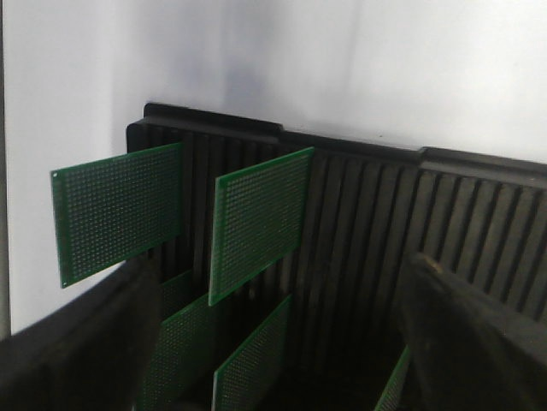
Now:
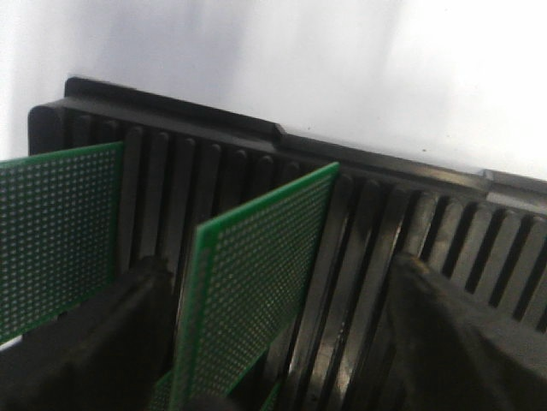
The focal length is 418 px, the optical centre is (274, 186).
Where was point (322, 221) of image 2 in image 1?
[308, 185]
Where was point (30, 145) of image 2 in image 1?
[127, 148]
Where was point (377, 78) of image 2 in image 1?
[345, 89]
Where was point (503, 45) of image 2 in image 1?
[429, 61]
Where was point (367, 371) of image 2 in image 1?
[345, 284]
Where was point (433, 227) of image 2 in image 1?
[378, 185]
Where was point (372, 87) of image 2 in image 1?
[342, 96]
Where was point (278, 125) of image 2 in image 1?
[279, 125]
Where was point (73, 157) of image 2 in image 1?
[155, 152]
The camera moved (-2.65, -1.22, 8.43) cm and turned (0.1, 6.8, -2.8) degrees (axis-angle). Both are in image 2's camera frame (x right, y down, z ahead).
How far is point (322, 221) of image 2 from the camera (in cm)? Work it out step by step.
Match in image 1: (308, 185)
Lens distortion: small
Corrected for the turn = (308, 185) rotated by (-0.1, -6.8, 2.8) degrees = (258, 186)
Disparity in x = 258 - 322 = -64 px
Pixels from centre = 258 - 274 = -16 px
Depth = (focal length * move right - pixels from centre * move ahead) / disparity = (418 * (-2.65) - (-16) * 8.43) / (-64) = (-1107.7 - (-134.88)) / (-64) = -972.82 / (-64) = 15.2 cm
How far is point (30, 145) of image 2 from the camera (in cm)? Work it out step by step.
Match in image 1: (127, 148)
Lens distortion: small
Corrected for the turn = (127, 148) rotated by (-0.1, -6.8, 2.8) degrees = (71, 138)
Disparity in x = 71 - 30 = 41 px
Pixels from centre = 71 - 274 = -203 px
Depth = (focal length * move right - pixels from centre * move ahead) / disparity = (418 * (-2.65) - (-203) * 8.43) / 41 = (-1107.7 - (-1711.29)) / 41 = 603.59 / 41 = 14.7 cm
